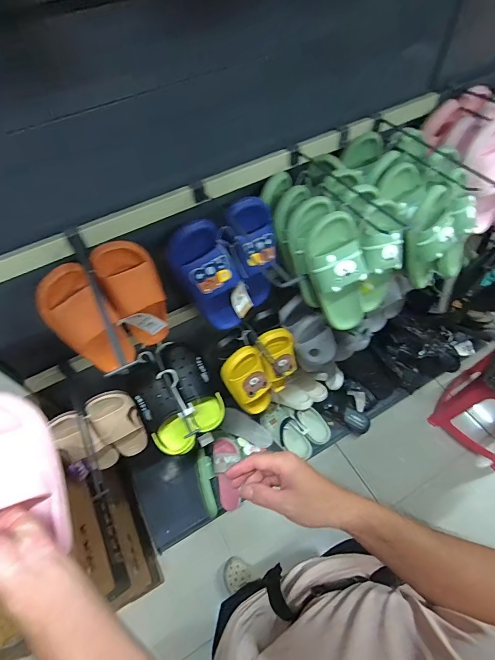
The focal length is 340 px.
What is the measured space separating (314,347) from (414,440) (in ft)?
3.881

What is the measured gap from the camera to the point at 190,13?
0.845 m

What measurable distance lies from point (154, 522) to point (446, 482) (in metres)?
1.433

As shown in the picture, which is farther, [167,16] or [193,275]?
[167,16]

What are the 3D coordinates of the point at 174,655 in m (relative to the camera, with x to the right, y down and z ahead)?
(-0.269, 1.197, 1.263)

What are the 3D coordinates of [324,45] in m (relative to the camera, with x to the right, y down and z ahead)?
(0.182, -0.671, 0.810)

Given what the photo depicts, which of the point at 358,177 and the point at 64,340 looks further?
the point at 358,177

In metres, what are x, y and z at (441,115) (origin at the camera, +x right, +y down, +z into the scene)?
(0.502, -0.558, 0.891)

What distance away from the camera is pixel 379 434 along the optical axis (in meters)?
1.899

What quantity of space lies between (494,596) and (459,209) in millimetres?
766

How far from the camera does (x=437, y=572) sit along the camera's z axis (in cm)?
38.1

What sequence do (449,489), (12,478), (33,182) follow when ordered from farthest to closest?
(449,489) > (33,182) > (12,478)

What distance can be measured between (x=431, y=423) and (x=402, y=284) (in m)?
1.000

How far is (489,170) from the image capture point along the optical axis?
90.7 cm

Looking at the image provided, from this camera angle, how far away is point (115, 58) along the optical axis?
2.939ft

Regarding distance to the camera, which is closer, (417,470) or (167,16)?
(167,16)

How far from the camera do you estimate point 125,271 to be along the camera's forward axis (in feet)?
2.158

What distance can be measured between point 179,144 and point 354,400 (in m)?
1.205

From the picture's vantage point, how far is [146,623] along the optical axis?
130.8 centimetres

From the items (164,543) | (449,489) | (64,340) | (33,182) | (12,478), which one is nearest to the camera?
(12,478)

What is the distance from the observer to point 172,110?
983mm

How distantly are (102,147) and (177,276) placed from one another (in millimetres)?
565

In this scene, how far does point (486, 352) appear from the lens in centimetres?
171.4
